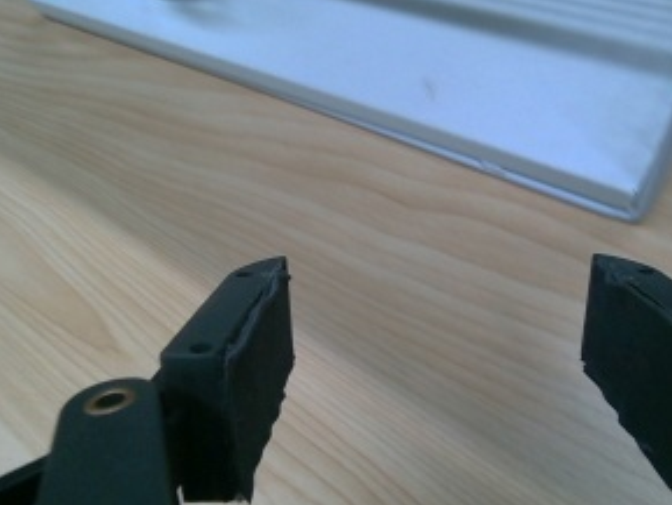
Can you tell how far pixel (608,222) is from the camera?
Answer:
0.178 m.
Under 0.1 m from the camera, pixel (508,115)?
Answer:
No.
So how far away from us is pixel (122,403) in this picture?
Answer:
Approximately 0.069 m.
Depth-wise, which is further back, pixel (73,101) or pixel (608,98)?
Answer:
It's pixel (73,101).
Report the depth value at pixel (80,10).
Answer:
About 0.332 m from the camera.
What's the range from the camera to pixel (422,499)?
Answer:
I'd estimate 0.140 m.
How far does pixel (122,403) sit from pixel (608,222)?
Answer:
Just about 0.172 m.
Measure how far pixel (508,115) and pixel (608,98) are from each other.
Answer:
Estimated: 0.042 m.
